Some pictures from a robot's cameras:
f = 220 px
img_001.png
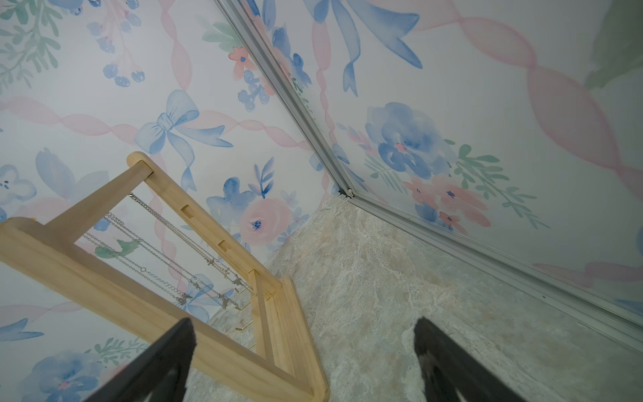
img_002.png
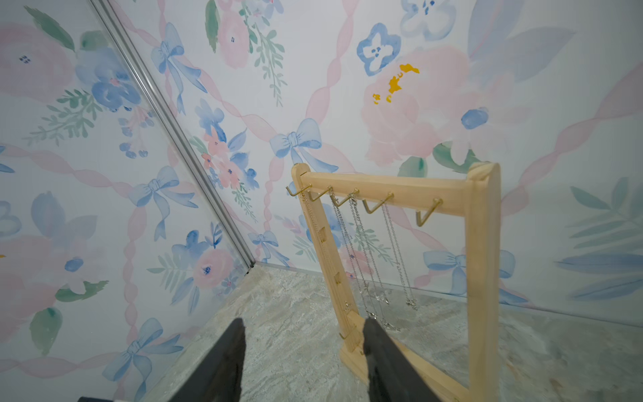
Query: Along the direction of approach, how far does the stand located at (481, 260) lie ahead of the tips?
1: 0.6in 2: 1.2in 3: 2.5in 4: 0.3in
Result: 3: 2.5in
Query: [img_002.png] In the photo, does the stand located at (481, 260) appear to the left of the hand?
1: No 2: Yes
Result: 1: No
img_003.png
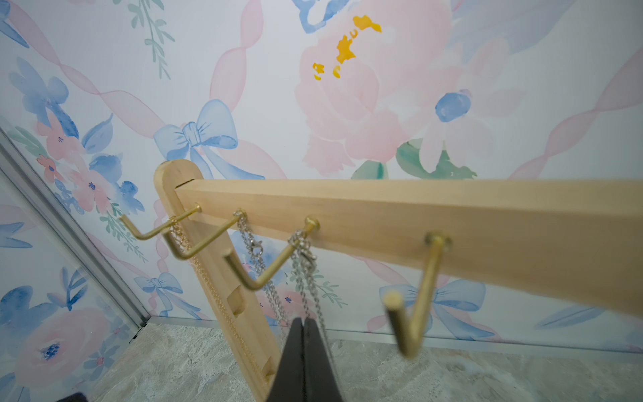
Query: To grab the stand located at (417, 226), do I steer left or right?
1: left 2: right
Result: 2: right
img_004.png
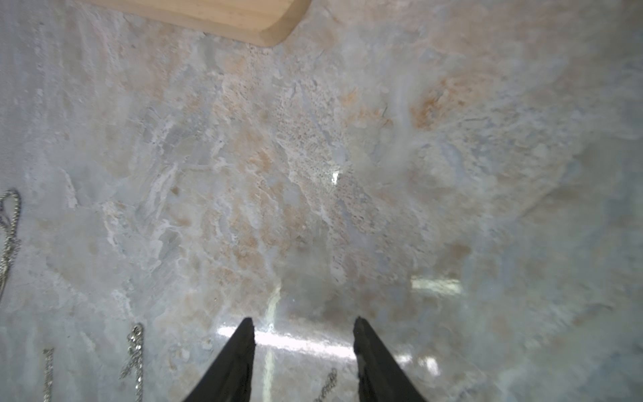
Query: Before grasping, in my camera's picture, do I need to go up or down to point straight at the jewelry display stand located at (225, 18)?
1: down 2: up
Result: 2: up
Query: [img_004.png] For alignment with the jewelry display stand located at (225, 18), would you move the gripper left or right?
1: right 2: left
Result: 2: left
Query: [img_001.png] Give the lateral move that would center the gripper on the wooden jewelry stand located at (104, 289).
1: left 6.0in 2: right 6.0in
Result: 1: left 6.0in
